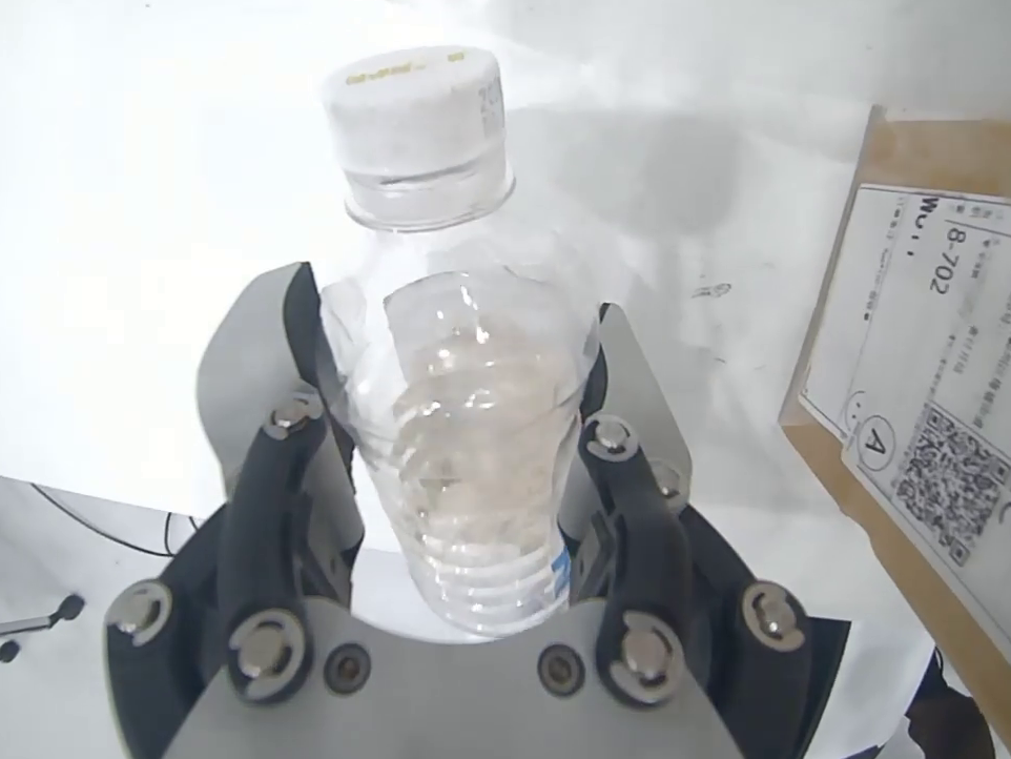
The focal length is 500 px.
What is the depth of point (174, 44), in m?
0.177
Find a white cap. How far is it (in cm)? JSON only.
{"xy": [420, 105], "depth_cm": 7.9}
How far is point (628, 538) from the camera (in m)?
0.072
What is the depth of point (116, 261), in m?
0.214
